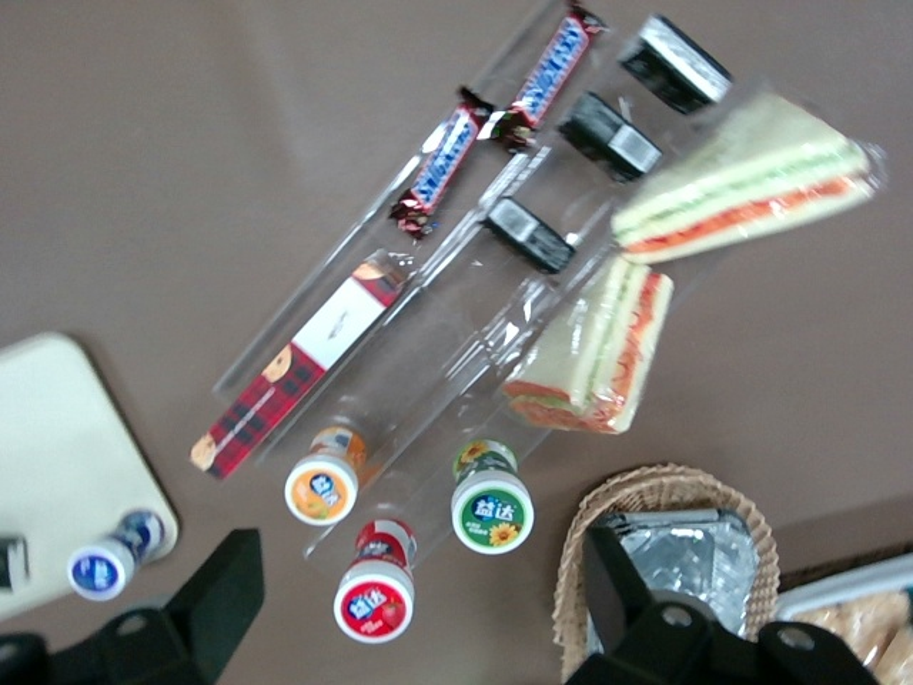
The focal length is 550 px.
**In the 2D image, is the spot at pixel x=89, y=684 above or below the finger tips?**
The spot at pixel x=89, y=684 appears below the finger tips in the 2D image.

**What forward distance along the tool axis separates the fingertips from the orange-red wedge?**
Looks like 19.6 cm.

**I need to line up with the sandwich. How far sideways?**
Estimate: 18.1 cm to the right.

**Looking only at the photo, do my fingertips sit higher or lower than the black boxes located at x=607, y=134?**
In the photo, the fingertips appear lower than the black boxes located at x=607, y=134.

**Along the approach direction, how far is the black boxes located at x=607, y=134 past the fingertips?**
Something like 27.6 cm.

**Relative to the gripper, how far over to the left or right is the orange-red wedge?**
9.0 cm to the right.

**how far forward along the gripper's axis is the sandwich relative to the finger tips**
Estimated 19.9 cm.

